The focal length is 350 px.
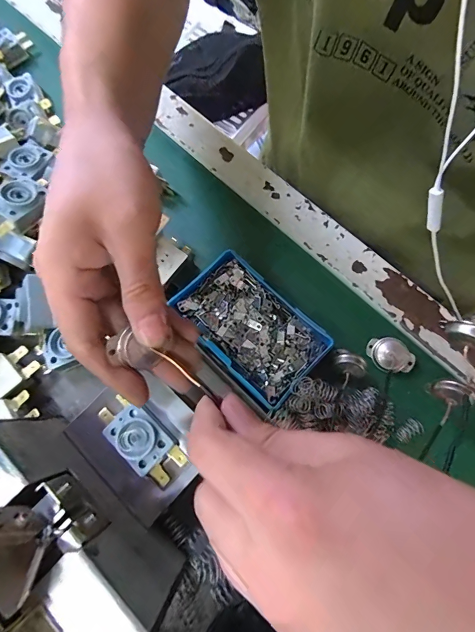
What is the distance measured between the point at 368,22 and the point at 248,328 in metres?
0.22

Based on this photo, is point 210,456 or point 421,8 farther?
point 421,8

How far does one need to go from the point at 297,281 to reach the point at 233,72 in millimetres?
387

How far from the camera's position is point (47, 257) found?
16.7 cm

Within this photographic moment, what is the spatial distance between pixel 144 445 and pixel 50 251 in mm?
122

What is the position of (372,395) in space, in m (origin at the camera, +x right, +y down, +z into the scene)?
(0.103, 0.061, 0.266)

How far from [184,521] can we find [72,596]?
7.9cm

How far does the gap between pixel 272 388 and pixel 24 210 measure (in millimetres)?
219

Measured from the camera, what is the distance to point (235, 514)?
0.432ft

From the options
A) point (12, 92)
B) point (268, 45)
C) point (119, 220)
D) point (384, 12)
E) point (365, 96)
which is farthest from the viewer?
point (12, 92)

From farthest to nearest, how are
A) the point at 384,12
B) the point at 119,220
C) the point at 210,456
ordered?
the point at 384,12
the point at 119,220
the point at 210,456

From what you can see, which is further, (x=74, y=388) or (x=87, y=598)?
(x=74, y=388)

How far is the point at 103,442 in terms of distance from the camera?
0.23m

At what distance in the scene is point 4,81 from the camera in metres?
0.36

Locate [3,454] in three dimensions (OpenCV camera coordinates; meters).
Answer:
(-0.112, 0.066, 0.179)

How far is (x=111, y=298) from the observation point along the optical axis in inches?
7.52

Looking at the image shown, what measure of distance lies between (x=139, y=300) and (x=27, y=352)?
5.46 inches

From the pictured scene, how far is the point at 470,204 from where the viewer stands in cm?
23.9

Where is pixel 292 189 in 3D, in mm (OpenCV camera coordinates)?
(52, -118, 324)

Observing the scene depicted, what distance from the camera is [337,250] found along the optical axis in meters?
0.31

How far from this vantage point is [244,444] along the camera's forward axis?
0.13 meters

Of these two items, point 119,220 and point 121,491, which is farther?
point 121,491

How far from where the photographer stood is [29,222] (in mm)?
264
